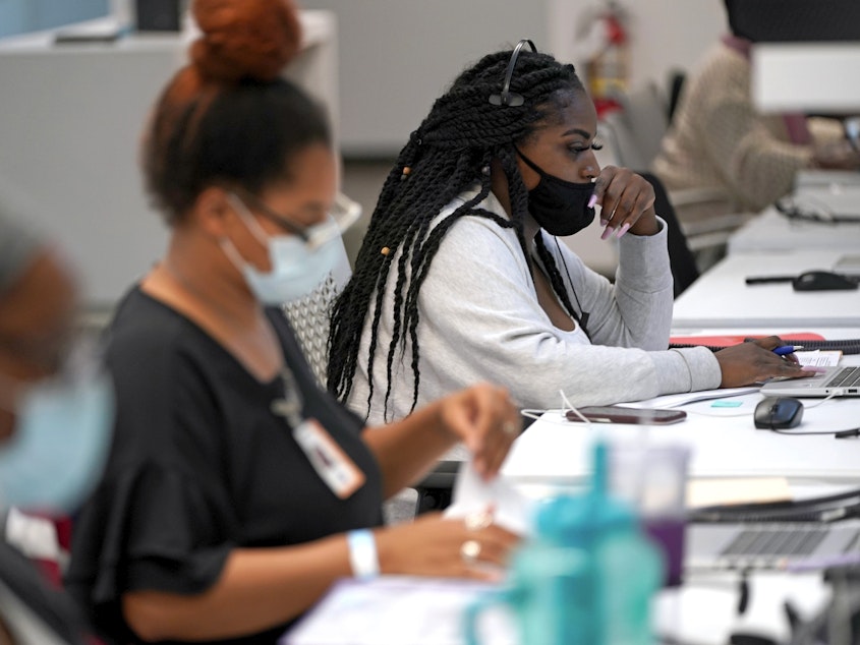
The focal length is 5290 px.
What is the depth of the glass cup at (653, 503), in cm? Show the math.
Opposite edges: (674, 443), (666, 586)
Real span ≈ 16.4 cm
Apparent span = √((674 − 666)² + (586 − 443)²) = 143 px
Depth = focal length × real span / apparent span = 5290 × 16.4 / 143 = 606.7 cm
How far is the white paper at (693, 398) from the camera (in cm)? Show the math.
Opposite edges: (633, 407), (758, 386)
Real span ≈ 16.4 cm
Apparent span = √((758 − 633)² + (407 − 386)²) = 127 px
Depth = focal length × real span / apparent span = 5290 × 16.4 / 127 = 683.1 cm
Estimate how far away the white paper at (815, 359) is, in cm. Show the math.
Opposite edges: (794, 355), (842, 356)
Real span ≈ 6.5 cm
Apparent span = √((842 − 794)² + (356 − 355)²) = 48 px
Depth = focal length × real span / apparent span = 5290 × 6.5 / 48 = 716.4 cm
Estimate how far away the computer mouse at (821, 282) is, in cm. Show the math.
Opposite edges: (792, 280), (859, 280)
Real span ≈ 9.9 cm
Apparent span = 859 − 792 = 67 px
Depth = focal length × real span / apparent span = 5290 × 9.9 / 67 = 781.7 cm
